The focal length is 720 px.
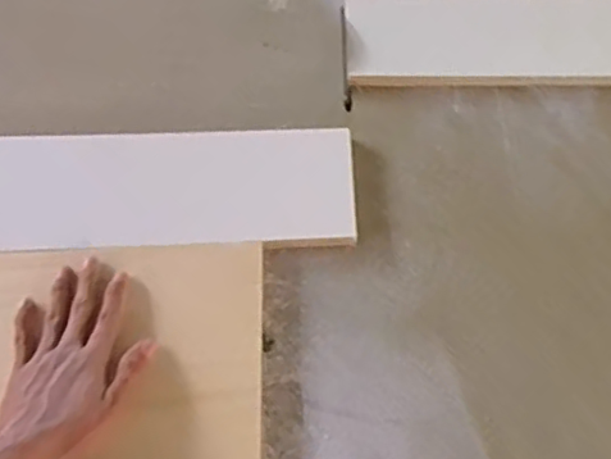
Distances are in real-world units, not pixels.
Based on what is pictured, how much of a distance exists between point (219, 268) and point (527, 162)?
13.55 inches

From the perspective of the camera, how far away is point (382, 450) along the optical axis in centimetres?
63.5

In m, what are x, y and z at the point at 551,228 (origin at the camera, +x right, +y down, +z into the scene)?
(0.256, -0.001, 0.722)

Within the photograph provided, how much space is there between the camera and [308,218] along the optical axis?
0.72 m

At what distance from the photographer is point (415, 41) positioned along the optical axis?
829 millimetres

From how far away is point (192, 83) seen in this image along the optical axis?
2.662ft

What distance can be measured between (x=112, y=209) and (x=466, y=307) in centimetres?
35.9

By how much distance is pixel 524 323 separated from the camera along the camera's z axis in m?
0.67

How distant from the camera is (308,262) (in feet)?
2.36

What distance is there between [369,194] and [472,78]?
20.0 cm

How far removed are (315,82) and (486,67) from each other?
201 mm

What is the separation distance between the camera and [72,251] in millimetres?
708

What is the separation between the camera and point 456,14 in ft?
2.76

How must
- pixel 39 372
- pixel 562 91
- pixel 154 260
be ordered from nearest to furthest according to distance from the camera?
1. pixel 39 372
2. pixel 154 260
3. pixel 562 91

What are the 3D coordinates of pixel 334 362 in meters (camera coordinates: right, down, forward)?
(0.030, 0.121, 0.672)

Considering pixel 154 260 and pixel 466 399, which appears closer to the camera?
pixel 466 399

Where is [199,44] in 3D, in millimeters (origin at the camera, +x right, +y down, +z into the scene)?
(-117, -212, 834)

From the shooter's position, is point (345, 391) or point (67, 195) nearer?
point (345, 391)

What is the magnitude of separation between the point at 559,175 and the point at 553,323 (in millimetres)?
174

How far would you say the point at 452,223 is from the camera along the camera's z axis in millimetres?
730

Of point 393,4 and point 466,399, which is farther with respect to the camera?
point 393,4

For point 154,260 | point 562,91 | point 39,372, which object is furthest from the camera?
point 562,91

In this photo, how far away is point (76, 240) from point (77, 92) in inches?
6.59
